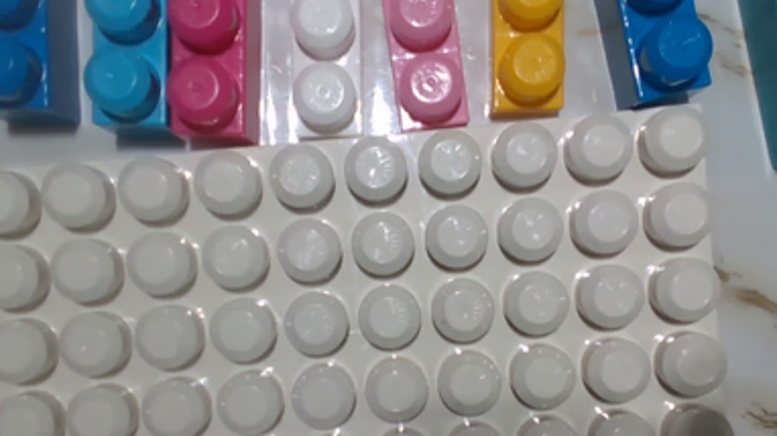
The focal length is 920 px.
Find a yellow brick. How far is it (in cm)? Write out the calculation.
Location: (529, 66)
Endpoints: (491, 24), (562, 24)
Size in pixels = 562 - 491 = 71 px
Actual size ≈ 3.1 cm
Depth = focal length · actual size / size in pixels = 920 · 3.1 / 71 = 40.2 cm
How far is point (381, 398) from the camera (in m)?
0.394
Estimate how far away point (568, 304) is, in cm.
39.5
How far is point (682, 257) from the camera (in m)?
0.399
